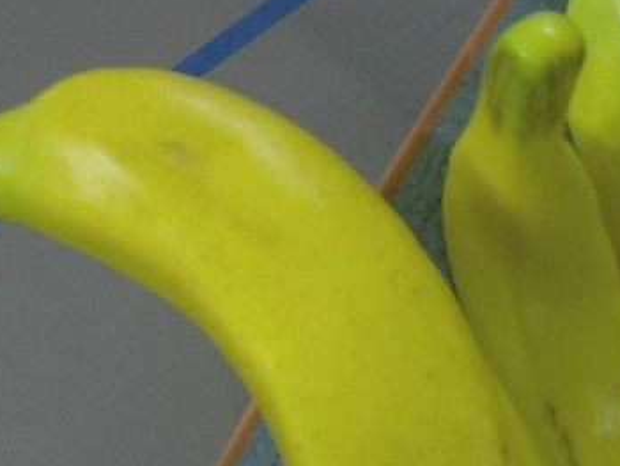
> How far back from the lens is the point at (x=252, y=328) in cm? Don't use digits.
twelve centimetres
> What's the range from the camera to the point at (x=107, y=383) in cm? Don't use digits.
twenty-seven centimetres
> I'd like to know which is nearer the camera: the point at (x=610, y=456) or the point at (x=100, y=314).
the point at (x=610, y=456)
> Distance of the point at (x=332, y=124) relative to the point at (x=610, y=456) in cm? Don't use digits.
sixteen centimetres
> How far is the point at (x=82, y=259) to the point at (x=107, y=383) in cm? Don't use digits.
four centimetres
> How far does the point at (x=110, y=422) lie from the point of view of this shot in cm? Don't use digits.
twenty-seven centimetres
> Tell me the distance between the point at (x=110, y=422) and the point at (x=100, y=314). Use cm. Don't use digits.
four centimetres
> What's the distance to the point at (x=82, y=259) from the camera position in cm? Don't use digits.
twenty-nine centimetres
